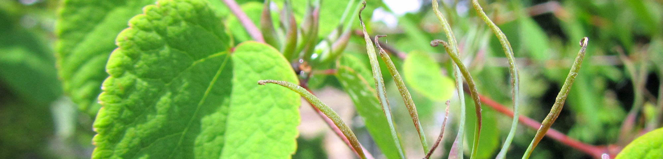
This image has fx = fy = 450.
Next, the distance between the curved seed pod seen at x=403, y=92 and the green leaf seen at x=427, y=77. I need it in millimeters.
About 74 mm.
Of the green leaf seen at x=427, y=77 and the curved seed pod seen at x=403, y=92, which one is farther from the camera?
The green leaf sits farther back.
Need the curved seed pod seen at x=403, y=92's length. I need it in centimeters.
It measures roughly 1.7 cm.
